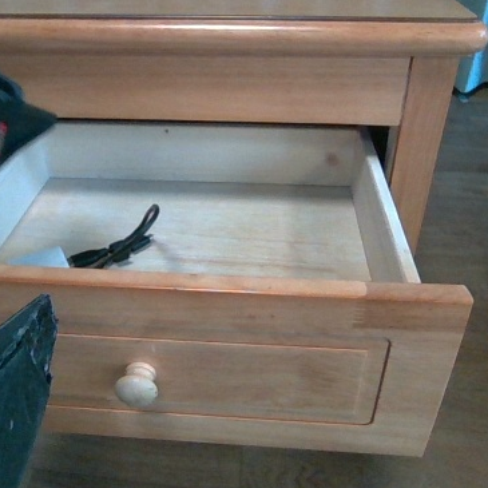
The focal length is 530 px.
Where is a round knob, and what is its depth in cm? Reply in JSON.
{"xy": [134, 388], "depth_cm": 31.3}
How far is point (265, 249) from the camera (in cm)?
49.1
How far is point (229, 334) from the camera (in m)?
0.309
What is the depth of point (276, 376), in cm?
32.5
